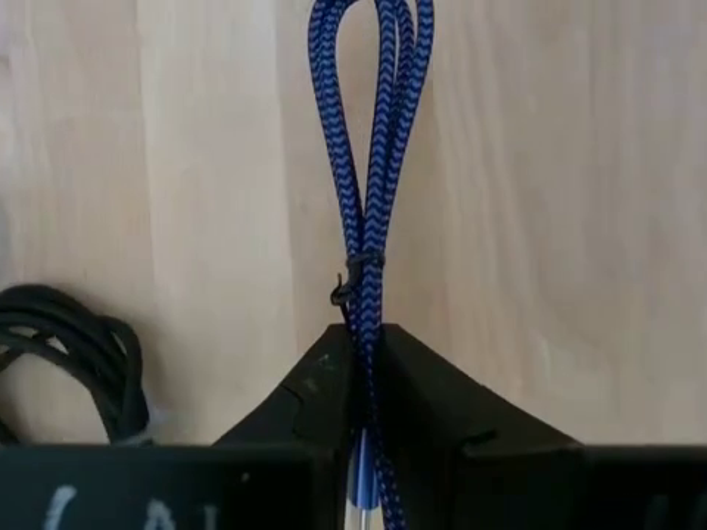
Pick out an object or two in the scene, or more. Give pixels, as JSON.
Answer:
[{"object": "coiled black USB-C cable", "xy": [12, 367]}, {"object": "blue-purple USB-C cable", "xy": [376, 162]}]

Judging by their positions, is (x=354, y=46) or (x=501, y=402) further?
(x=354, y=46)

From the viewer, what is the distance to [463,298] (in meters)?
0.15

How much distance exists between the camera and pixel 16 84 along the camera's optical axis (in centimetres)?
15.2

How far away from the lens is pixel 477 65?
0.14 m

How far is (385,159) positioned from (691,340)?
0.352ft

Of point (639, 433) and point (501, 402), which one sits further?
point (639, 433)

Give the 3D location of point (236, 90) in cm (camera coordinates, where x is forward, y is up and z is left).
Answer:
(14.8, 5.5, 3.7)

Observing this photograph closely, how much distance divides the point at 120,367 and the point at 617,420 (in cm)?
14.8

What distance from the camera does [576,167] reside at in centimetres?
14.4

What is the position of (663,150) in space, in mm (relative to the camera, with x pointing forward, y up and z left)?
(142, 33, -88)

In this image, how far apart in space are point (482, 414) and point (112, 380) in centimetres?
11.4

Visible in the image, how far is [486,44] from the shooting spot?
14.5cm

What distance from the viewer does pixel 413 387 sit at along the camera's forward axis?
77 millimetres

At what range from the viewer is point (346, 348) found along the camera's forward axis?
9.0cm

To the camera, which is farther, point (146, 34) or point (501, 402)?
point (146, 34)

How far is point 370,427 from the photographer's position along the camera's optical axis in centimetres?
9.7

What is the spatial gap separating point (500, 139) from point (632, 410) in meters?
0.09
